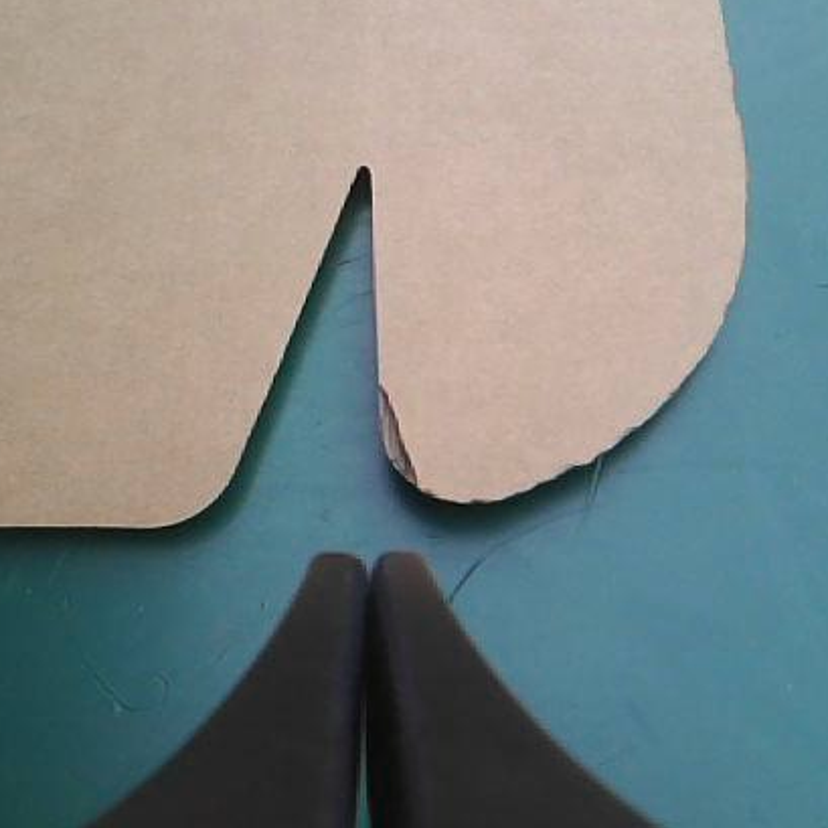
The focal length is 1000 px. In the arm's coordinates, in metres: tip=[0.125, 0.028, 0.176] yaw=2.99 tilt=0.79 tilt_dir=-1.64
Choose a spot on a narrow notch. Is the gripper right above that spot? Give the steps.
Narrow notch: pixel (365, 177)
Spot straight below the gripper: (388, 701)
Error right in the image ≈ -0.007 m
Error up in the image ≈ 0.128 m
Image right, in the arm's axes = (cos(yaw), sin(yaw)) = (cos(2.99), sin(2.99)) = (-0.989, 0.151)
Image up, in the arm's axes = (-sin(yaw), cos(yaw)) = (-0.151, -0.989)
Move = error right × image right + error up × image up = -0.007 × (-0.989, 0.151) + 0.128 × (-0.151, -0.989) = (-0.012, -0.128) m
Target = tip + move = (0.125, 0.028) + (-0.012, -0.128) = (0.113, -0.100) m
Distance to move = √((-0.012)² + (-0.128)²) = 0.129 m
Lined up (within 0.02 m)? 0.129 ≥ 0.02, so no
